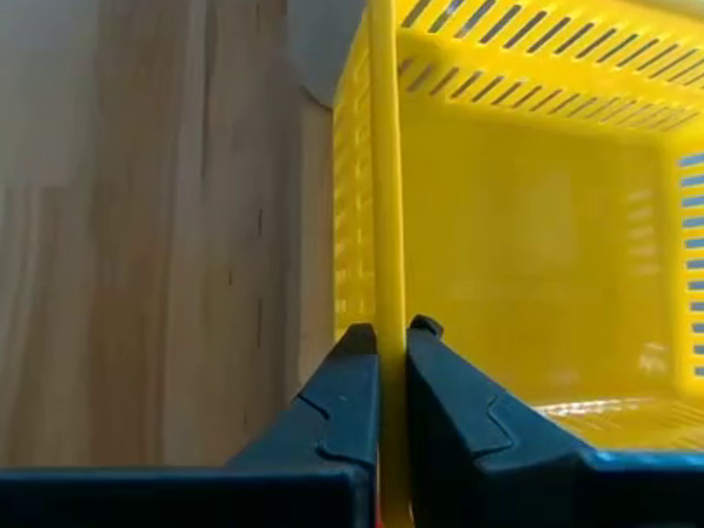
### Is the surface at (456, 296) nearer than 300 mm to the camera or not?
yes

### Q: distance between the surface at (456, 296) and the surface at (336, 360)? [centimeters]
12.1

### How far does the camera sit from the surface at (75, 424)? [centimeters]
19.8

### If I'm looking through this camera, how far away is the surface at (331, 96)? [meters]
0.268

